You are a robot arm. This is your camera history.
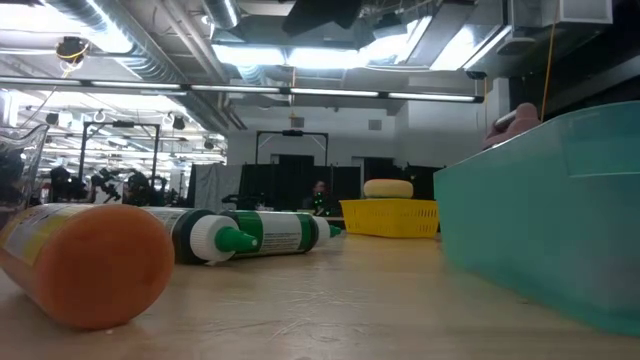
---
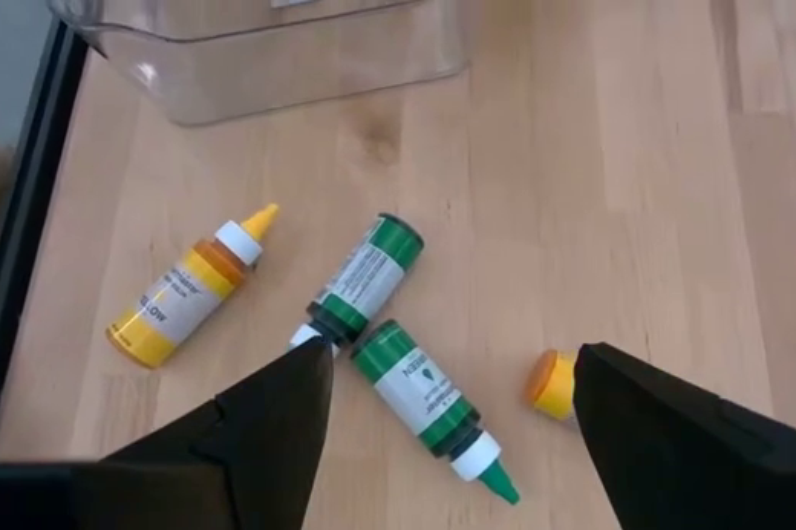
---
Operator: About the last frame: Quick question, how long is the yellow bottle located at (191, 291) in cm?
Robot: The longest measurement of the yellow bottle located at (191, 291) is around 11.8 cm.
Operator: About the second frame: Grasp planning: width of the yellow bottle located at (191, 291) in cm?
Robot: The breadth of the yellow bottle located at (191, 291) is about 3.4 cm.
